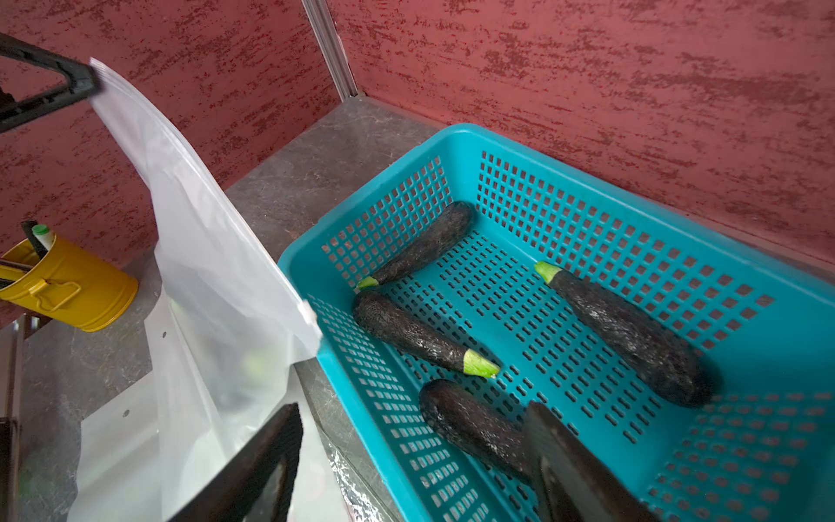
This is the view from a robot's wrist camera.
Relative to my gripper, is the teal basket at column 737, row 459 on the left or the right? Right.
Distance the end effector must still advance to come level with the teal basket at column 737, row 459? (Unit: centimetres) 4.3 cm.
Measure how far the teal basket at column 737, row 459 sits above or below the gripper's centerline in the wrist view. (Unit: centimetres) Down by 8.9 cm.
